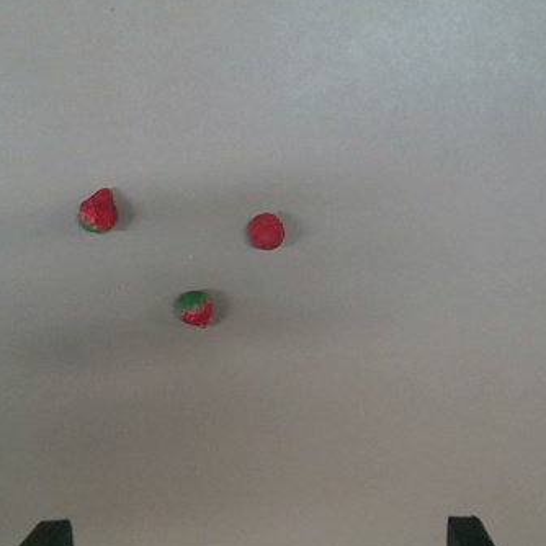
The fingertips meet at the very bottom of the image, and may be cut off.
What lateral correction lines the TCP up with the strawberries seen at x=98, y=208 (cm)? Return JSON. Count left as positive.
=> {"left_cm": 16.1}
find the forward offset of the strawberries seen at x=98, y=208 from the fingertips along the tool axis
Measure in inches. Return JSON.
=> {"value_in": 15.5}
